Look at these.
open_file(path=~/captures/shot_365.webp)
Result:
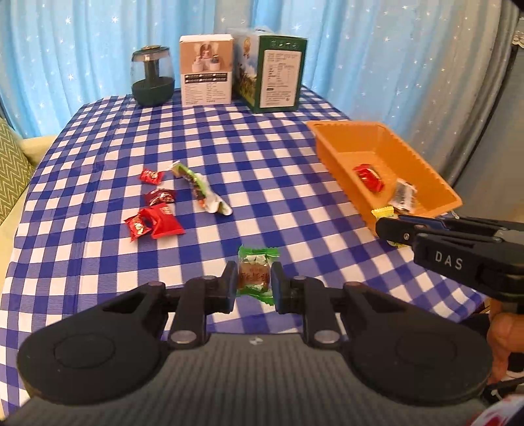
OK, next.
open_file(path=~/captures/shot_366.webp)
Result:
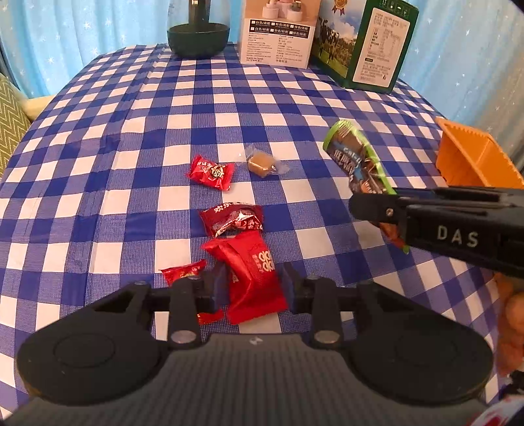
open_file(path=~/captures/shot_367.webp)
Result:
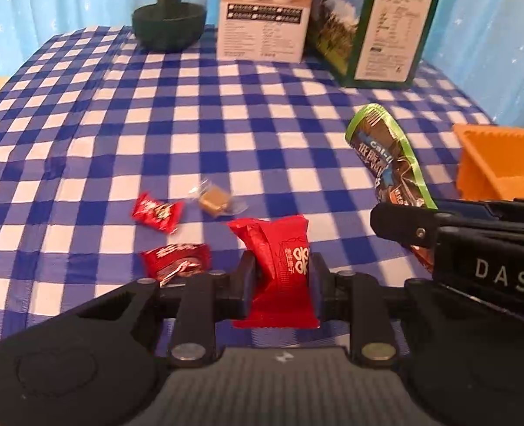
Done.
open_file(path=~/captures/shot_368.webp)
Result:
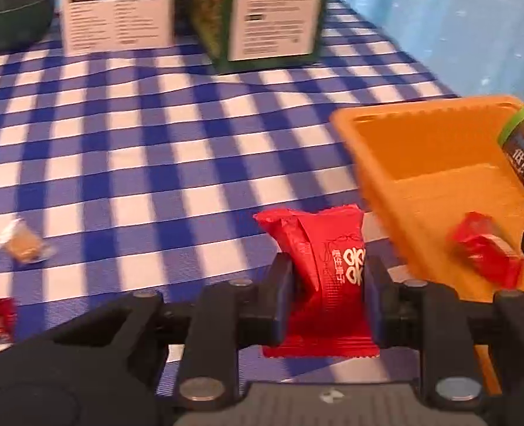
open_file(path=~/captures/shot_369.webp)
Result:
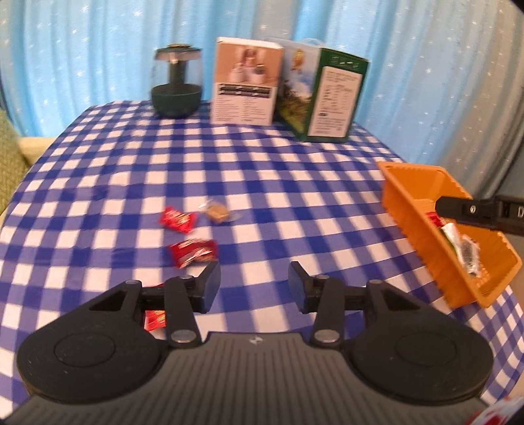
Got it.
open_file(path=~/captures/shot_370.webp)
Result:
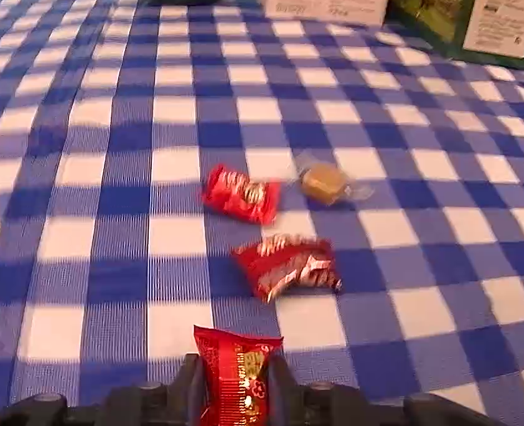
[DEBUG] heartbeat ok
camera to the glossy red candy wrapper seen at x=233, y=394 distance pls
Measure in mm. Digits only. 139
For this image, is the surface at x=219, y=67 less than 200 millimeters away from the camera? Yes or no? no
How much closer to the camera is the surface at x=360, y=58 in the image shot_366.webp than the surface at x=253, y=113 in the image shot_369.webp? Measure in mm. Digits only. 169
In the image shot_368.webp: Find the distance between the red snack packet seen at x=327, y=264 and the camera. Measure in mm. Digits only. 145
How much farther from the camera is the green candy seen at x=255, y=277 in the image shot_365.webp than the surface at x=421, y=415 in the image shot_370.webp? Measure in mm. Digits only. 57
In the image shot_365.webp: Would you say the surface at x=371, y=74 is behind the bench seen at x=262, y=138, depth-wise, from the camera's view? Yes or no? yes
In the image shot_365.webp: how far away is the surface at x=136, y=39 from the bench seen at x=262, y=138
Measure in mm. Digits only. 668
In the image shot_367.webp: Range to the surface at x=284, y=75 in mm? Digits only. 430
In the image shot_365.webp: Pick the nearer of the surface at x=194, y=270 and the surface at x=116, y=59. surface at x=194, y=270
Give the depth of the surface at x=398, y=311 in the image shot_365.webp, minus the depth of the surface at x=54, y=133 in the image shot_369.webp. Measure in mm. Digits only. -742
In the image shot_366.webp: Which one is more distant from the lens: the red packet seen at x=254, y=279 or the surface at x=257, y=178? surface at x=257, y=178
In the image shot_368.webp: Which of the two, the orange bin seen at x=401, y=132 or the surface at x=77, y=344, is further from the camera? orange bin seen at x=401, y=132
